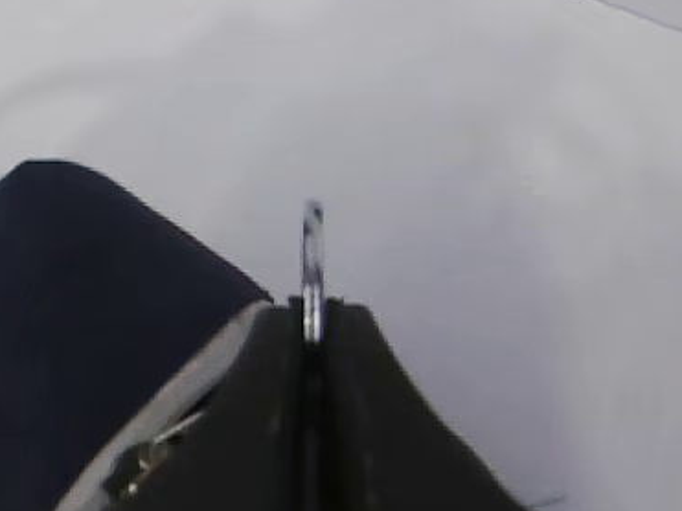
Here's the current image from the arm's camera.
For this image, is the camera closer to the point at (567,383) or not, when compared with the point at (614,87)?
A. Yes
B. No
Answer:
A
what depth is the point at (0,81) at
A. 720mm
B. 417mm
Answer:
B
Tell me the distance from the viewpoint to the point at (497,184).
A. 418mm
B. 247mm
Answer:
A
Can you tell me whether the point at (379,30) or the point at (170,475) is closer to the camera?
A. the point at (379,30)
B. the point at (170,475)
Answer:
B
